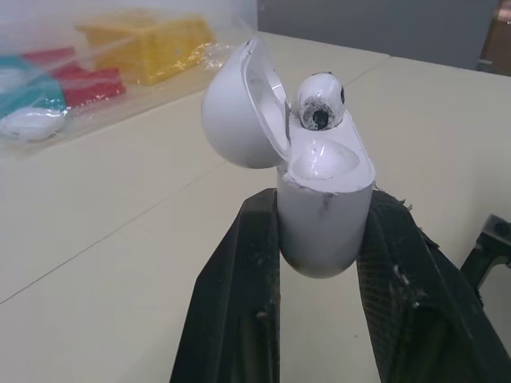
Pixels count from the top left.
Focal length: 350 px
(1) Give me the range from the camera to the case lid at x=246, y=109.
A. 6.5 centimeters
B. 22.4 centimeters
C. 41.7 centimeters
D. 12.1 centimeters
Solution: A. 6.5 centimeters
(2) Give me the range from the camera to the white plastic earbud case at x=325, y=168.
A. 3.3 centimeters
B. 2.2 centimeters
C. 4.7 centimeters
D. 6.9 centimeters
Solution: D. 6.9 centimeters
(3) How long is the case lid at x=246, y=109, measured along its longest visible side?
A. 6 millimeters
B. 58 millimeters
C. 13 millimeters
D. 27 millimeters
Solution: D. 27 millimeters
